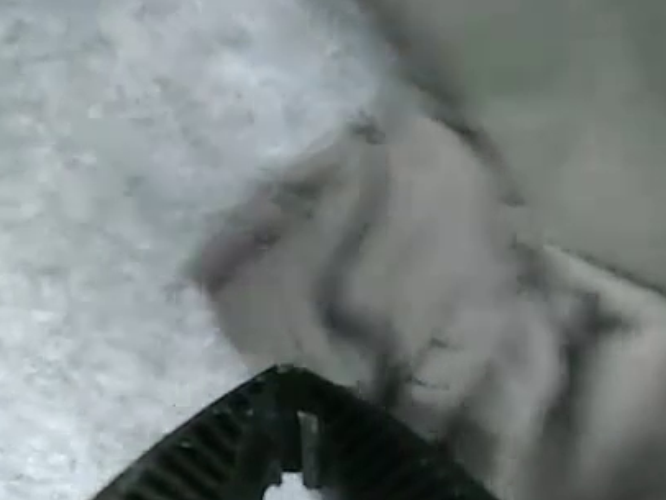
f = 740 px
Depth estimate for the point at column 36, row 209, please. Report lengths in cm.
Around 12 cm.
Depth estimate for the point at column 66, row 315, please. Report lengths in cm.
Around 13 cm.
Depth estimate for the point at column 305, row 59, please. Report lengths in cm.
Around 10 cm.
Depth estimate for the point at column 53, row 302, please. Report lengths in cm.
Around 13 cm.
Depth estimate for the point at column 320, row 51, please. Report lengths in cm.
Around 10 cm.
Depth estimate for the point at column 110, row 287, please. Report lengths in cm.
Around 12 cm.
